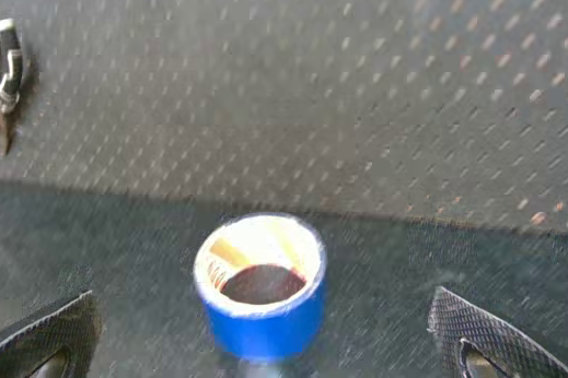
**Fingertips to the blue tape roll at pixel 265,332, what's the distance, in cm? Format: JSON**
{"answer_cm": 12.6}

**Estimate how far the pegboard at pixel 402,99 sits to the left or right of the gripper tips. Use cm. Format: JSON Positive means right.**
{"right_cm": 10.9}

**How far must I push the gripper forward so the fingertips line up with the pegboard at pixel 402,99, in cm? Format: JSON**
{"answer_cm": 22.4}

